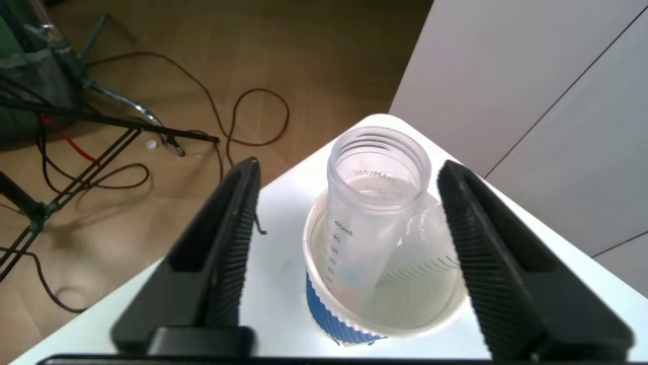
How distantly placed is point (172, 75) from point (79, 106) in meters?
0.412

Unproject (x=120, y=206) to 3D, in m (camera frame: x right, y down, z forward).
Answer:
(-0.638, 0.081, 1.052)

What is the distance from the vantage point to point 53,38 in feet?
3.275

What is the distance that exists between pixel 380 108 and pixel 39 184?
1.315 m

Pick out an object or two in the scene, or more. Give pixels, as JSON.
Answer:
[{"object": "cup", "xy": [334, 314]}, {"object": "clear empty tube", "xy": [370, 223]}]

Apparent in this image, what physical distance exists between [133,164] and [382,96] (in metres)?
1.083

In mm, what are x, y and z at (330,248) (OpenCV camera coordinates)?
(5, 29, 141)

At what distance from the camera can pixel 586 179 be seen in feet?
2.903

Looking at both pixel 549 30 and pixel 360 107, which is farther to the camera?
pixel 360 107

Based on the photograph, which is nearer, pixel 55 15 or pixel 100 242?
pixel 100 242

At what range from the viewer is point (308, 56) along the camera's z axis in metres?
1.645

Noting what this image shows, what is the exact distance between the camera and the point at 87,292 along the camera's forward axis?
35.60 inches

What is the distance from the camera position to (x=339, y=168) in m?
0.124

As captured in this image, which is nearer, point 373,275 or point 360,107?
point 373,275

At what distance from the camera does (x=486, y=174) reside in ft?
3.589

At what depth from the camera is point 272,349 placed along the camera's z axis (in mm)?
197

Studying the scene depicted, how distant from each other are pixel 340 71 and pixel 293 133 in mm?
480

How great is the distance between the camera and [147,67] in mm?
1470
